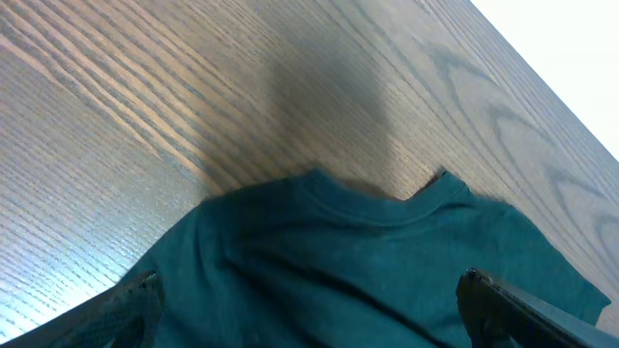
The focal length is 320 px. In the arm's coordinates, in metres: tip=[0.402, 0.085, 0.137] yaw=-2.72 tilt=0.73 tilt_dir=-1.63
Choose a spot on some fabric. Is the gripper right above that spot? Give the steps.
Fabric: at (302, 264)
Spot straight below the gripper: (234, 252)
Gap right in the image ≈ 0.052 m
Gap up in the image ≈ -0.010 m
Image right, in the arm's axes = (cos(yaw), sin(yaw)) = (cos(-2.72), sin(-2.72)) = (-0.912, -0.409)
Image up, in the arm's axes = (-sin(yaw), cos(yaw)) = (0.409, -0.912)
Move = gap right × image right + gap up × image up = 0.052 × (-0.912, -0.409) + (-0.010) × (0.409, -0.912) = (-0.052, -0.012) m
Target = tip + move = (0.402, 0.085) + (-0.052, -0.012) = (0.350, 0.073) m
Distance to move = √((-0.052)² + (-0.012)²) = 0.053 m
Lined up (within 0.02 m)? 0.053 ≥ 0.02, so no
